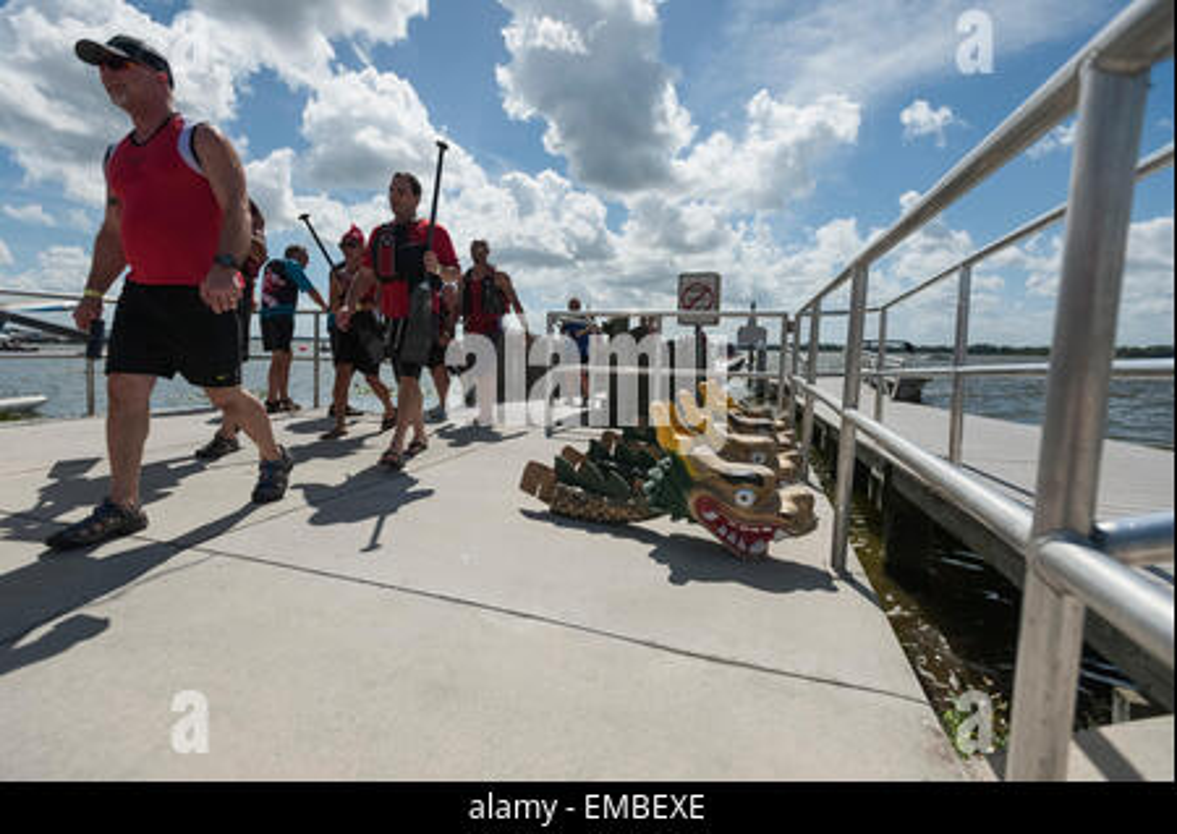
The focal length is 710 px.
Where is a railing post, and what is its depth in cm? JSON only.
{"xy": [1076, 409], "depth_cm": 90.7}
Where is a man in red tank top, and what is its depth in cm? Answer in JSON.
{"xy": [168, 281], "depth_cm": 220.7}
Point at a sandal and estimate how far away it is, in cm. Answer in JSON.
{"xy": [100, 526], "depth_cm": 204.7}
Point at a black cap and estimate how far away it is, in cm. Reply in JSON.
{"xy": [126, 53], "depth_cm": 208.3}
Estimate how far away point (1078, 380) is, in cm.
90.0
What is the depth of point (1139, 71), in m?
0.877
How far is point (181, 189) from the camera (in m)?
2.172
